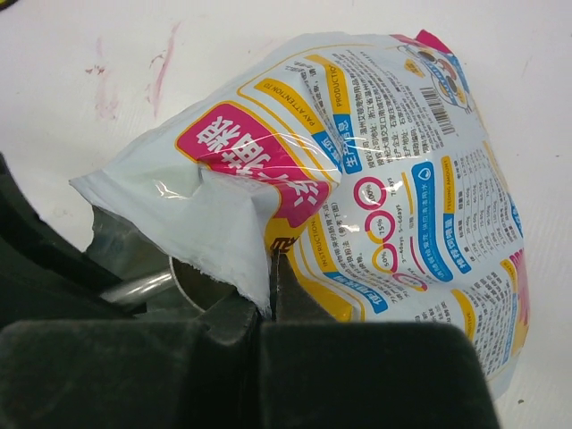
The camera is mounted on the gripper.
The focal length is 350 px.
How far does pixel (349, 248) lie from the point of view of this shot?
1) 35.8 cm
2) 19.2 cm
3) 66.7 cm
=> 2
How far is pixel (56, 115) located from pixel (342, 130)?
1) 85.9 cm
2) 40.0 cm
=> 2
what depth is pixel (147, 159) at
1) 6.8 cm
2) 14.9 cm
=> 2
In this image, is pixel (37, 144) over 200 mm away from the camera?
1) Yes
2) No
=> 1
